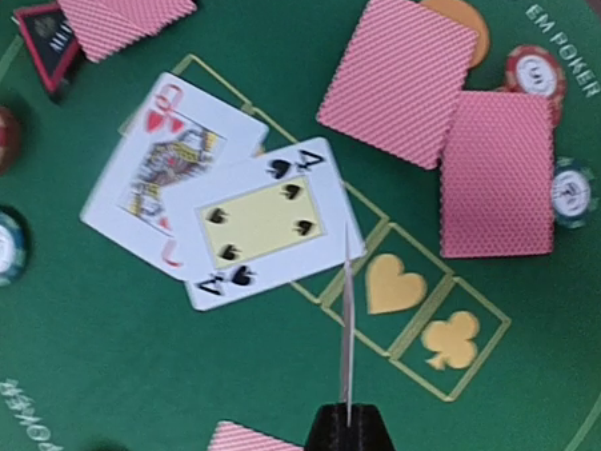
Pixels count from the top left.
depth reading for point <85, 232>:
21.4 cm.
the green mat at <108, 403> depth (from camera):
21.1 cm.
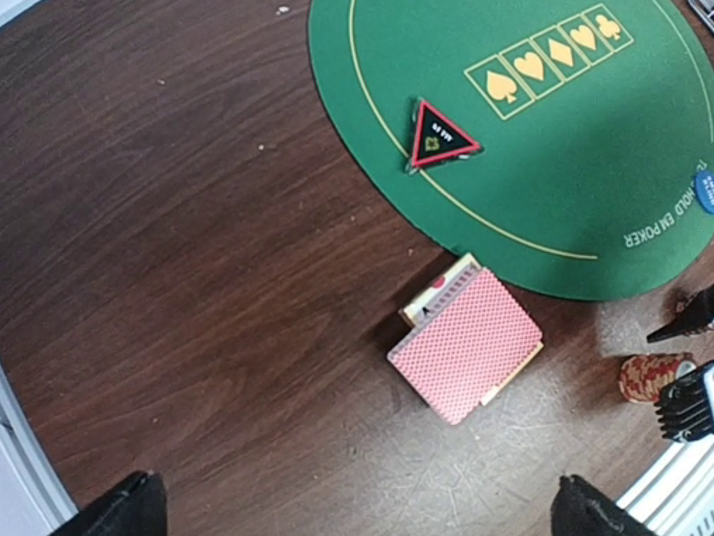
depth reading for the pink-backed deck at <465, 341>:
31.0 cm.
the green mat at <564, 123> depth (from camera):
38.8 cm.
